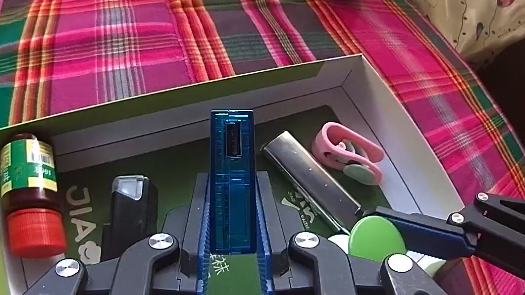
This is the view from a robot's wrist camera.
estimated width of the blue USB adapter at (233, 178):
1.7 centimetres
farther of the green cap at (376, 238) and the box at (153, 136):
The box
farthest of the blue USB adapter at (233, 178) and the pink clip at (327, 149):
The pink clip
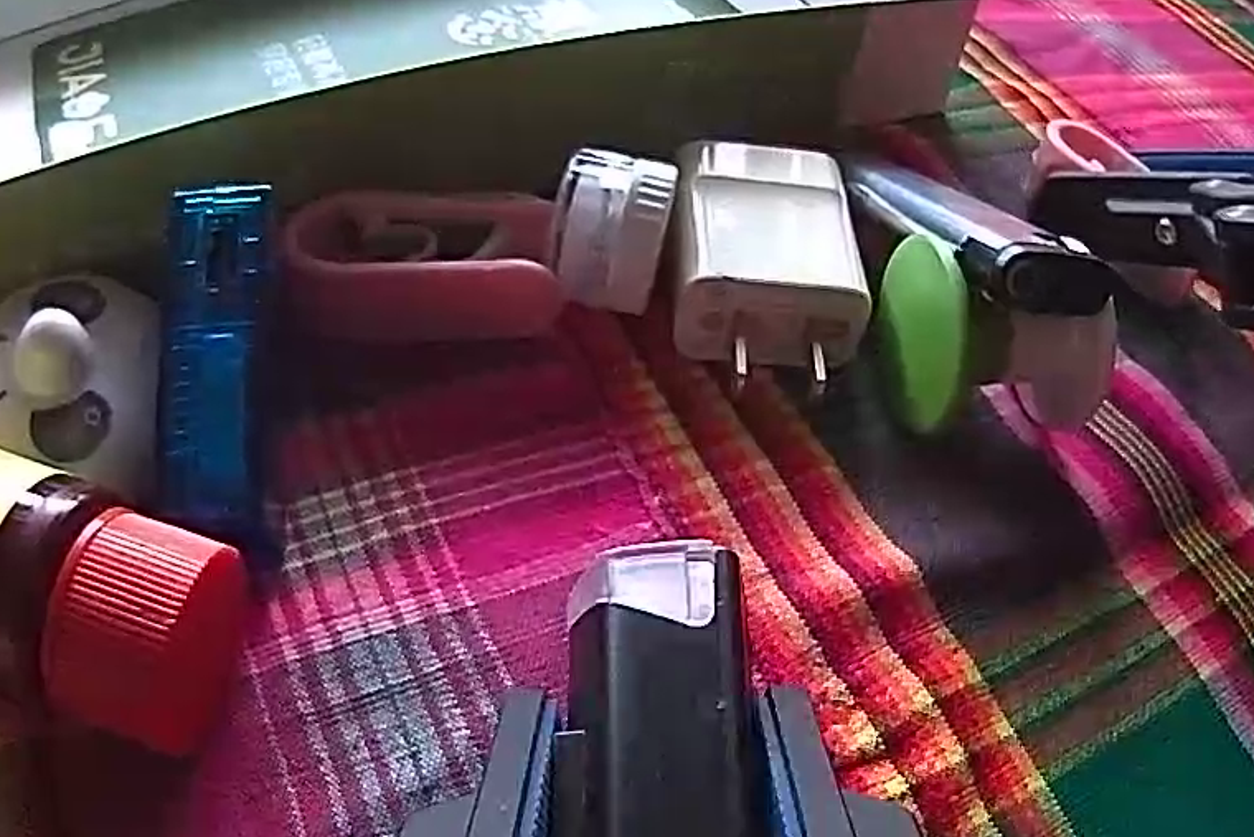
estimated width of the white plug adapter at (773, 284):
3.2 centimetres
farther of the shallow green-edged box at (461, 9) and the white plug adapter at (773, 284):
The shallow green-edged box
